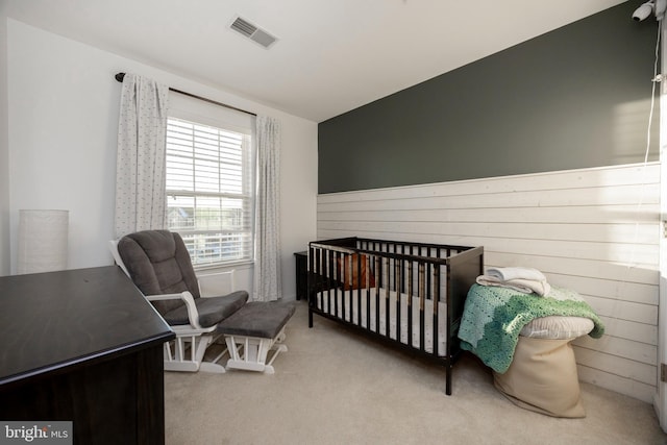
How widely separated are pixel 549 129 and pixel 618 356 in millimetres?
1585

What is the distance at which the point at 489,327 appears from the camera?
161 cm

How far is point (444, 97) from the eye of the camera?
252cm

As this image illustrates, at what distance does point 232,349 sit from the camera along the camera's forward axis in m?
1.90

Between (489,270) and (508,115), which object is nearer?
(489,270)

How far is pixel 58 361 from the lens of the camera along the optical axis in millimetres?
544

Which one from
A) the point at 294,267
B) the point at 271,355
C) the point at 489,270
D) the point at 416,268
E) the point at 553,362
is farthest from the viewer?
the point at 294,267

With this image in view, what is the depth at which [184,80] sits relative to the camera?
2.62m

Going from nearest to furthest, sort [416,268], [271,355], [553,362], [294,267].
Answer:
[553,362]
[271,355]
[416,268]
[294,267]

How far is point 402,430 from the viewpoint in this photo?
4.60ft

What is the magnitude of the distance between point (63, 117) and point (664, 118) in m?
4.01

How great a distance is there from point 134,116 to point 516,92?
124 inches

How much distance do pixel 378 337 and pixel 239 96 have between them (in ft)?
9.40

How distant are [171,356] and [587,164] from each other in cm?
325

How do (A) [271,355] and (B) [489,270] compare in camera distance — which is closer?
(B) [489,270]

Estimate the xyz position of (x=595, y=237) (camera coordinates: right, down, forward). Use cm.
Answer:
(175, 10, 177)

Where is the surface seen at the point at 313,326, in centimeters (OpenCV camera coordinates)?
(-20, 105, 267)

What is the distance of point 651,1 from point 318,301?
3.07m

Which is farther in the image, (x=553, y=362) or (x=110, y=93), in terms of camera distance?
(x=110, y=93)

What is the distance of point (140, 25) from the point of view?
190 cm

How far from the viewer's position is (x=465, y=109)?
2381 millimetres

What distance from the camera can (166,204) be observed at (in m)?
2.49

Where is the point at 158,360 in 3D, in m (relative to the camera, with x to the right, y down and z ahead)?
(-0.44, 0.35, 0.67)
